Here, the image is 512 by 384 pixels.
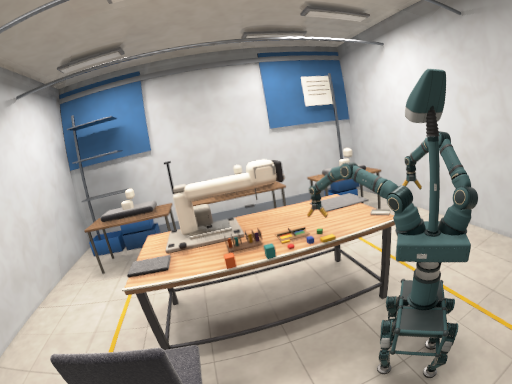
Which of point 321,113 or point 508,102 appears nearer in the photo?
point 508,102

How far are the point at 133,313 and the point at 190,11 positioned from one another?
11.911ft

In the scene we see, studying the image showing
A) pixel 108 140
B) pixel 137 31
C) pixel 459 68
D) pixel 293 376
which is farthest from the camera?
pixel 108 140

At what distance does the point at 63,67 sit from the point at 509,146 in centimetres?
611.0

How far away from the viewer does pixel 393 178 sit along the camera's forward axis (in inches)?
170.06

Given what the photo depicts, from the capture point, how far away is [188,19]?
2863 mm

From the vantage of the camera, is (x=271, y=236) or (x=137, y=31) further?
(x=137, y=31)

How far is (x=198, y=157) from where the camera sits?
15.455ft

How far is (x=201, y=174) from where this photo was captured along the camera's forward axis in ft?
15.683

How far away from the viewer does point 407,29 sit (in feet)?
9.684

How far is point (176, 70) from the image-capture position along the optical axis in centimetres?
423.0

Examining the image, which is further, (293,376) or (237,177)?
(237,177)

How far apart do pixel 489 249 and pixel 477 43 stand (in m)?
2.494

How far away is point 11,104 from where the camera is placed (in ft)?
7.574

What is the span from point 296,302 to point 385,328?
1116mm

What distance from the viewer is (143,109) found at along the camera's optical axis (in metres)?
4.241

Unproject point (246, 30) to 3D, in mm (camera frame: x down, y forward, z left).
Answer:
(-2644, 3627, 156)

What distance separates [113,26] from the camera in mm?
2434

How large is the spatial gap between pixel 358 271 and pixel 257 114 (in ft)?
11.431

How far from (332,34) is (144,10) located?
11.304 ft

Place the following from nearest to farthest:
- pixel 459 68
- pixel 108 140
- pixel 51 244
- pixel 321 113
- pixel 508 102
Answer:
pixel 508 102 < pixel 459 68 < pixel 51 244 < pixel 108 140 < pixel 321 113

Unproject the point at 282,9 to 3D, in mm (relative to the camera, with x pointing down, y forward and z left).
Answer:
(-2590, 2990, -376)

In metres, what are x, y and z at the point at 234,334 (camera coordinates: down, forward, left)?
(1.032, 1.657, 0.156)
